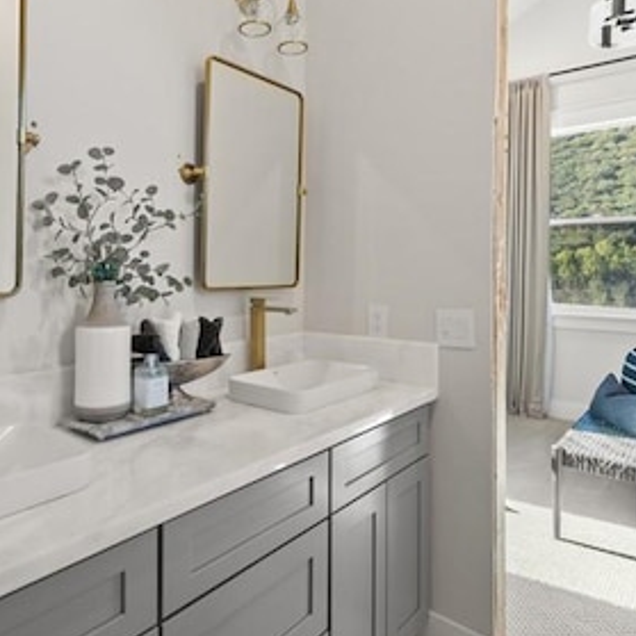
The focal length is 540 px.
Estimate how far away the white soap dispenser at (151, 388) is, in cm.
134.8
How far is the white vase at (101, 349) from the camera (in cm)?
128.3
